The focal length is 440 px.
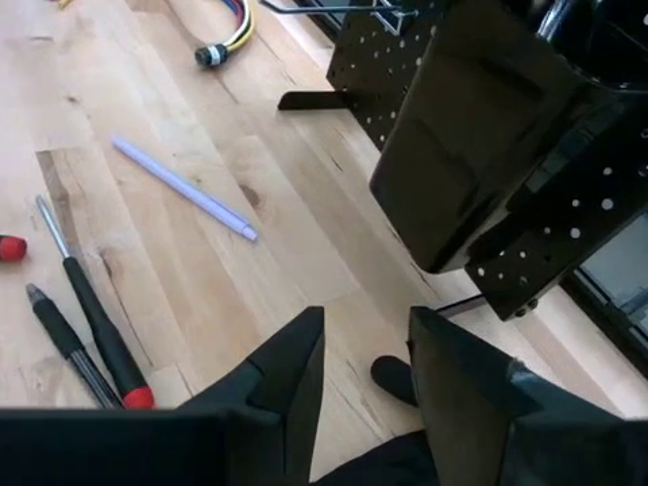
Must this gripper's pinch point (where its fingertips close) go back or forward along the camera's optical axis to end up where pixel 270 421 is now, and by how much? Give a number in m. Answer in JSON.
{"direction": "back", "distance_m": 0.056}

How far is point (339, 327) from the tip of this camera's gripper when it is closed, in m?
0.196

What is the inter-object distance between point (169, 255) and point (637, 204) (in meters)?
0.284

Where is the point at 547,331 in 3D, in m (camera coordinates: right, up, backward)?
(0.181, -0.072, -0.352)

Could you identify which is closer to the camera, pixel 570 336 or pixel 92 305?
pixel 92 305

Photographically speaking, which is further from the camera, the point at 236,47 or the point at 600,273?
the point at 236,47

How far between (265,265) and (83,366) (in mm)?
130

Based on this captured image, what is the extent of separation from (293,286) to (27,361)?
162 millimetres

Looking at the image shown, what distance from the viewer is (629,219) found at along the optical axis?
0.784ft

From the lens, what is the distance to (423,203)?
0.241 m

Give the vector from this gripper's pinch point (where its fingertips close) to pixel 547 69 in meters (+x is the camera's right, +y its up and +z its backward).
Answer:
(0.073, 0.084, -0.054)

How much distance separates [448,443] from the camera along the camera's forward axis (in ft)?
0.263

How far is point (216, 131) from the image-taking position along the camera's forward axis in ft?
1.282

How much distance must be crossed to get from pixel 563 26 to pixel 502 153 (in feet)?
0.293

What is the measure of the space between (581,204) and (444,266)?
0.296 feet

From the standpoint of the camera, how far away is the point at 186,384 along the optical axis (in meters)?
0.249

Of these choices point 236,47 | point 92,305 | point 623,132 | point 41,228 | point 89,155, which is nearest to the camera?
point 623,132

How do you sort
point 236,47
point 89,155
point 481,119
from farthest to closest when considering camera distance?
point 236,47 > point 89,155 > point 481,119

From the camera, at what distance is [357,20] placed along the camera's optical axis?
0.396m

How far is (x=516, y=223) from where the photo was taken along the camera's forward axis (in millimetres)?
291

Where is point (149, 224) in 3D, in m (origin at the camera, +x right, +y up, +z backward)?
(-0.124, 0.013, -0.310)

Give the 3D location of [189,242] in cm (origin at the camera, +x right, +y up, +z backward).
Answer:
(-9.5, 0.1, -31.0)

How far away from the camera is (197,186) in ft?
1.131

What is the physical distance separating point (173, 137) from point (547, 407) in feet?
1.207

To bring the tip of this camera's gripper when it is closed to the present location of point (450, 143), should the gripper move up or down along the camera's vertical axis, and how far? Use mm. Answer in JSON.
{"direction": "up", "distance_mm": 68}

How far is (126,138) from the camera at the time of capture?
1.167ft

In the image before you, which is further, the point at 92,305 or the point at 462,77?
the point at 92,305
